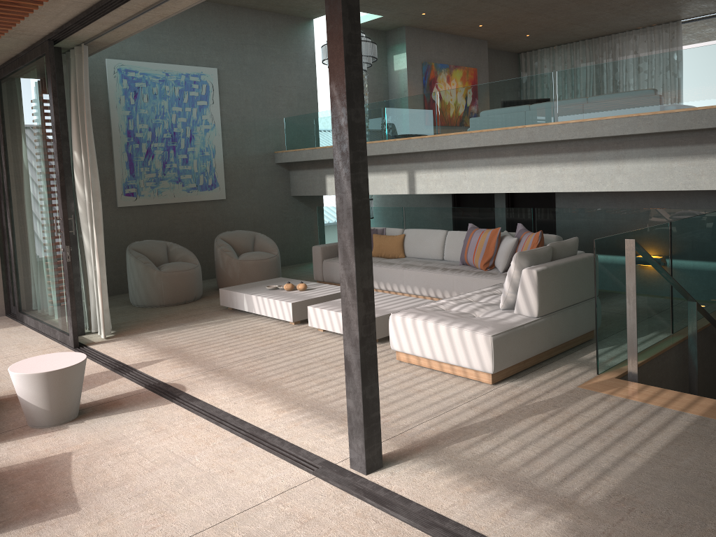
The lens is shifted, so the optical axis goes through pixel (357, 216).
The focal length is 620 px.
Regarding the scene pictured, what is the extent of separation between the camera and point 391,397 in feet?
13.8

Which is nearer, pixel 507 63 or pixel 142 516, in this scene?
pixel 142 516

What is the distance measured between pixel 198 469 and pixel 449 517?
1.41 meters

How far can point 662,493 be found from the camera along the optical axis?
9.27 ft

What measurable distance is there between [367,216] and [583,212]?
196 inches

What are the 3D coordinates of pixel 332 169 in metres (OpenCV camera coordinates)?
(-0.41, -0.75, 9.85)

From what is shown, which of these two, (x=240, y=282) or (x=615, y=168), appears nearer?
(x=615, y=168)

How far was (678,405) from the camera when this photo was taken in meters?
3.82

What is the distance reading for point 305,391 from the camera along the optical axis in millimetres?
4397

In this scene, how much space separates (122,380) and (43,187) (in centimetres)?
242

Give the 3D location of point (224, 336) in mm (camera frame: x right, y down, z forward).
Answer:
(-1308, 1178, 6066)

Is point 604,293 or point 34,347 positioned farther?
point 34,347

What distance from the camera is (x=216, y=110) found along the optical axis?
9667 mm

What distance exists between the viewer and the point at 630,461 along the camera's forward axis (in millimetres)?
3136

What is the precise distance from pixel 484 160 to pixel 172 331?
4.18m

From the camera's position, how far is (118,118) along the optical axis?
28.3ft

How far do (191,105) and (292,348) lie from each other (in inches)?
204

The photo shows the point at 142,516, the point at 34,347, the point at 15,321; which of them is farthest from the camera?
the point at 15,321

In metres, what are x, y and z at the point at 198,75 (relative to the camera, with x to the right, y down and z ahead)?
(-2.44, -2.16, 9.44)

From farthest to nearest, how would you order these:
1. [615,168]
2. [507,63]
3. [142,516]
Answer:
[507,63] > [615,168] > [142,516]

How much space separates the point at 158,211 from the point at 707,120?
7.06 meters

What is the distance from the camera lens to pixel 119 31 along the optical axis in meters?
5.70

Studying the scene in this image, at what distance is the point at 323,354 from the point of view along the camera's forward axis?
5279 millimetres
